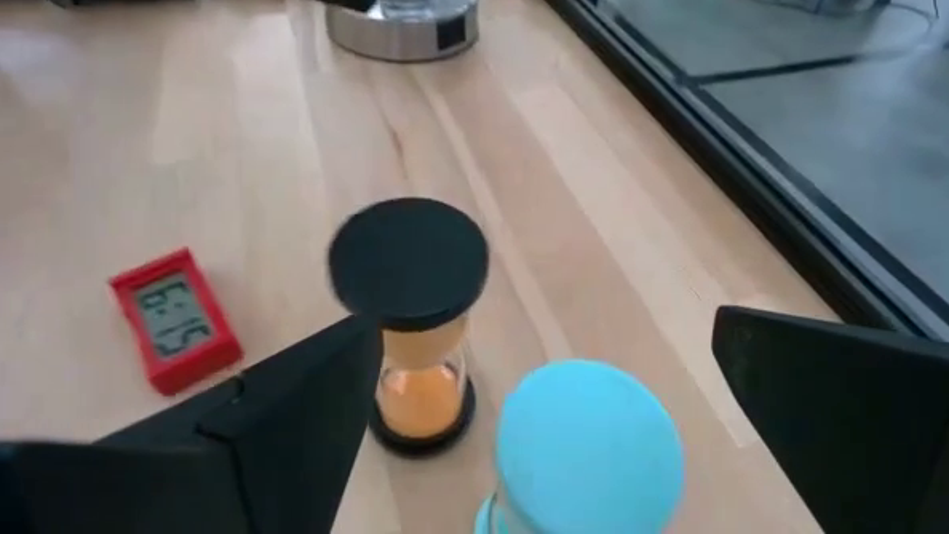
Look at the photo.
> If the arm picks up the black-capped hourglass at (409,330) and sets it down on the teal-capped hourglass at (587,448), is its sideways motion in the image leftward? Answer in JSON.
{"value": "no"}
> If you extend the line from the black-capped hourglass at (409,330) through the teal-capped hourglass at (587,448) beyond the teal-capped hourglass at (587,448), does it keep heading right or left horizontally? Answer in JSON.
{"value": "right"}
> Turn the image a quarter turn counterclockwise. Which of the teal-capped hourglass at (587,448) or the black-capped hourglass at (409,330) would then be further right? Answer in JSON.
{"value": "the teal-capped hourglass"}
